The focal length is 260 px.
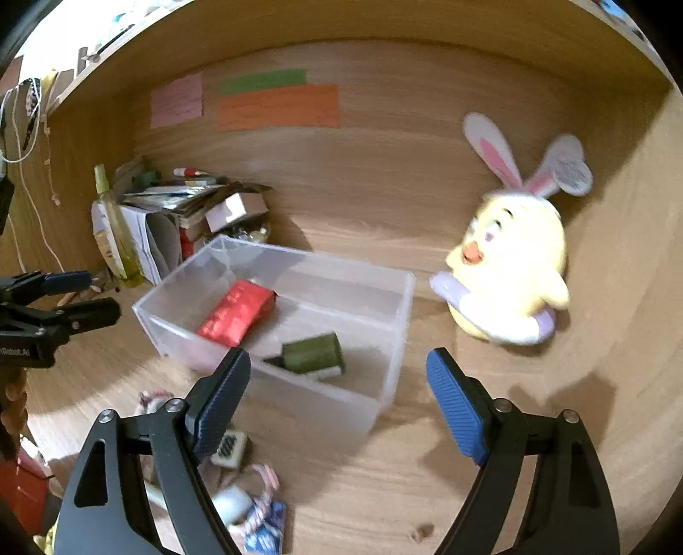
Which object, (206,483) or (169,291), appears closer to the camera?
(206,483)

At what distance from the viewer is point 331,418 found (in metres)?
0.20

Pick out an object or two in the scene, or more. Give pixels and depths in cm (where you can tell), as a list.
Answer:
- red packet (236, 312): 29.5 cm
- dark green bottle (313, 353): 22.5 cm
- yellow bunny plush (512, 265): 21.6 cm
- clear plastic bin (384, 379)

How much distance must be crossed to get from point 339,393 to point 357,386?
91mm

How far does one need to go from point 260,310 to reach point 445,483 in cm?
26.7

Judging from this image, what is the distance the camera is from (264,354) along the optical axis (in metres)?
0.28

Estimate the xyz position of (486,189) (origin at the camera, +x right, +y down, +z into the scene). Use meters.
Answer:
(0.210, -0.131, 0.309)

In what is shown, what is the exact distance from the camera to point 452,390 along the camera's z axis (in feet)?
0.27

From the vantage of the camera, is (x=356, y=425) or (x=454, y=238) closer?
(x=356, y=425)

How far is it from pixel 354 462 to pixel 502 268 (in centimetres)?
22.6

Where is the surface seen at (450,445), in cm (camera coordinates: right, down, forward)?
(10.3, 14.7, 19.0)

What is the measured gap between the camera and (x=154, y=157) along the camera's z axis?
40.3 centimetres

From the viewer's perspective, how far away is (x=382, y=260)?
420 millimetres

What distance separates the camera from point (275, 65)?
277mm

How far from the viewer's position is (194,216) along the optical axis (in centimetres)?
35.2

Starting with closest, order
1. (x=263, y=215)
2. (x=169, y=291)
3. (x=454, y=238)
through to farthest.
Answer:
(x=169, y=291) < (x=454, y=238) < (x=263, y=215)

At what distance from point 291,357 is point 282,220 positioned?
0.883ft

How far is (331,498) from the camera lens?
157mm
